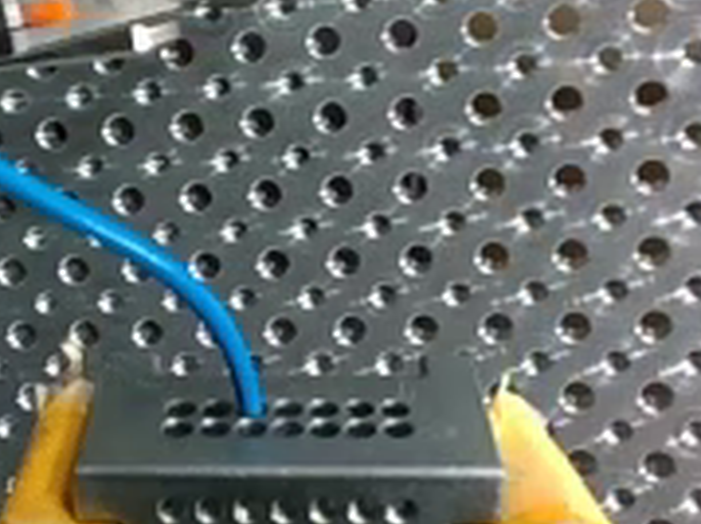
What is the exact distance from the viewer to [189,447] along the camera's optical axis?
0.110m

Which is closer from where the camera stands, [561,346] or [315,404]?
[315,404]

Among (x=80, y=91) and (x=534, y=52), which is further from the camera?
(x=80, y=91)

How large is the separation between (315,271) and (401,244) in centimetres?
2.5

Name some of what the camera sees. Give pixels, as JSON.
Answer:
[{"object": "connector", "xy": [283, 443]}]

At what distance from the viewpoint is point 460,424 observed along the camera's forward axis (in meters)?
0.114

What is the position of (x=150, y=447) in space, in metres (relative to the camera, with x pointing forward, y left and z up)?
(0.111, 0.019, -0.018)

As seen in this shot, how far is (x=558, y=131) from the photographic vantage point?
0.303 metres

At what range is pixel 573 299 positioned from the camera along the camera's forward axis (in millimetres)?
315

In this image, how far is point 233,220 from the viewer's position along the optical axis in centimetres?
32.5

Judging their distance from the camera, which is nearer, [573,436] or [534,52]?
[534,52]

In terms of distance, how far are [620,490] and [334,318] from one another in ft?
0.304

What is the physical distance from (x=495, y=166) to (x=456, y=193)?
0.041 feet

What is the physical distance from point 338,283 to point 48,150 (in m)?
0.090

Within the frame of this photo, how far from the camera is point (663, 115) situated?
0.298 meters

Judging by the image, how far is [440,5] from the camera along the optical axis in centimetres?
29.9

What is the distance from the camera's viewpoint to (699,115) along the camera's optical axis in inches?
11.67

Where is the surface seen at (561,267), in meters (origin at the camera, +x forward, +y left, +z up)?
(0.313, -0.055, -0.002)
